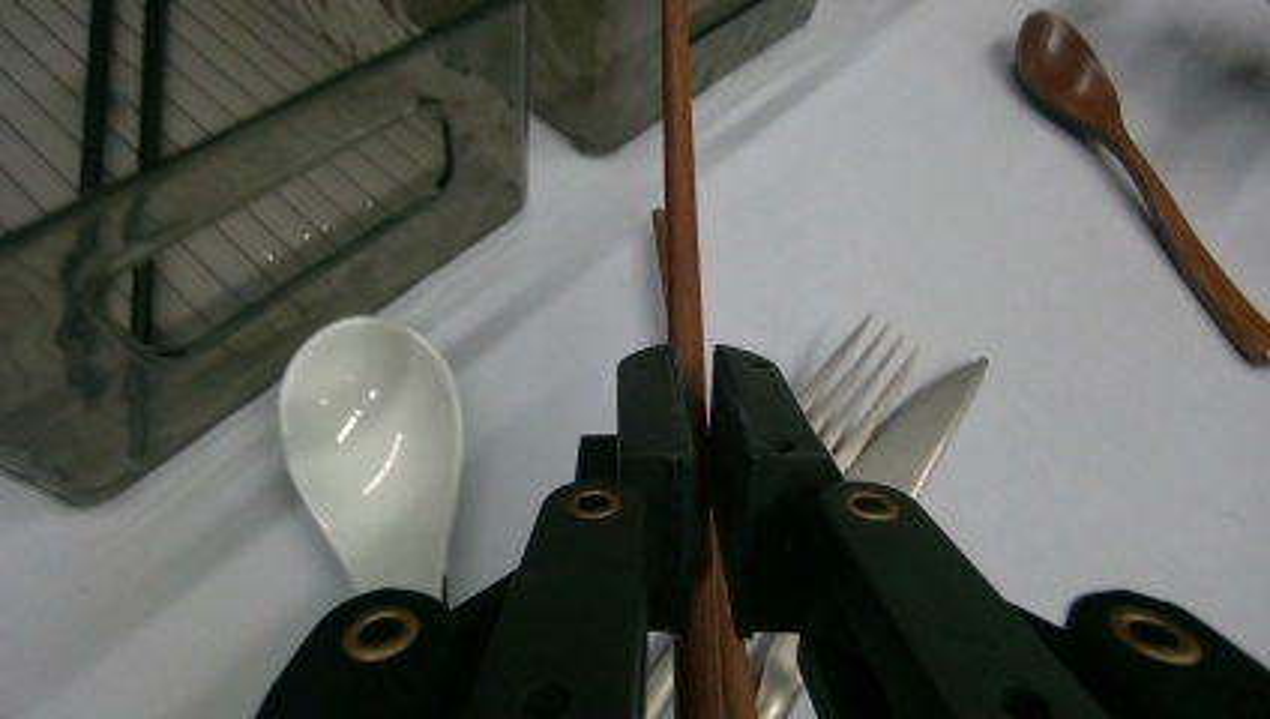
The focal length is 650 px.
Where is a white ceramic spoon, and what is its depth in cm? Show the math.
Location: (366, 402)
Edge pixels: (286, 458), (459, 458)
Apparent size = 459 - 286 = 173 px
Real size ≈ 4.0 cm
Depth = focal length * real size / apparent size = 650 * 4.0 / 173 = 15.0 cm
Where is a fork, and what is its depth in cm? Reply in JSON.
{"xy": [843, 408], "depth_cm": 19.5}
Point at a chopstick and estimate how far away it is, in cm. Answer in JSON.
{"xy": [711, 660], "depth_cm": 8.0}
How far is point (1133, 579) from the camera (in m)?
0.180
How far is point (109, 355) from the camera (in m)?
0.126
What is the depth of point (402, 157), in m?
0.219
